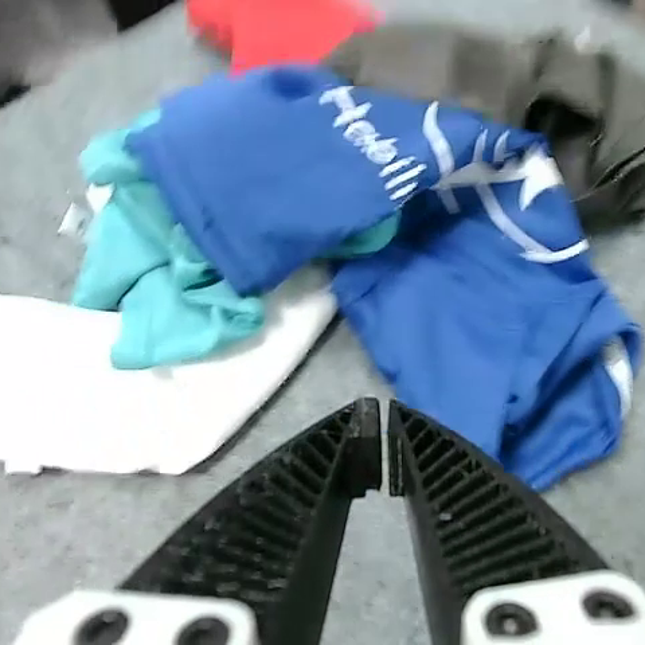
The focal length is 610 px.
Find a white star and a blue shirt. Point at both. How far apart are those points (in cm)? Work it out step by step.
White star: pixel (539, 175), depth ≈ 32.5 cm
Blue shirt: pixel (457, 296), depth ≈ 31.3 cm
Offset in the image plane ≈ 7.9 cm
Depth offset = 32.5 − 31.3 = 1.2 cm
Straight-line distance = √(offset in the image plane² + depth offset²) = √(7.9² + 1.2²) = 8.0 cm
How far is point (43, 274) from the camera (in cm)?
34.5
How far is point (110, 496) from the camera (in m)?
0.29
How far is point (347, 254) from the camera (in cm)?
31.6
